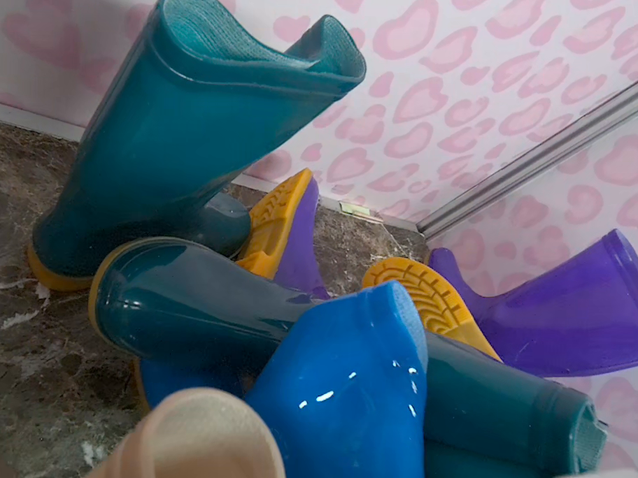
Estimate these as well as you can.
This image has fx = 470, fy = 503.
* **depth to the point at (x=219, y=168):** 306 mm
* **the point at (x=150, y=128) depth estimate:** 233 mm
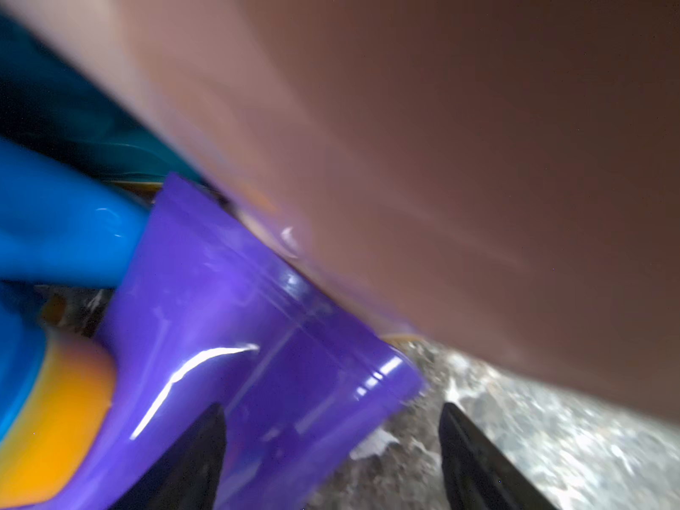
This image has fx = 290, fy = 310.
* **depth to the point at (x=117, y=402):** 121 mm
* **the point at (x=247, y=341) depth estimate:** 124 mm
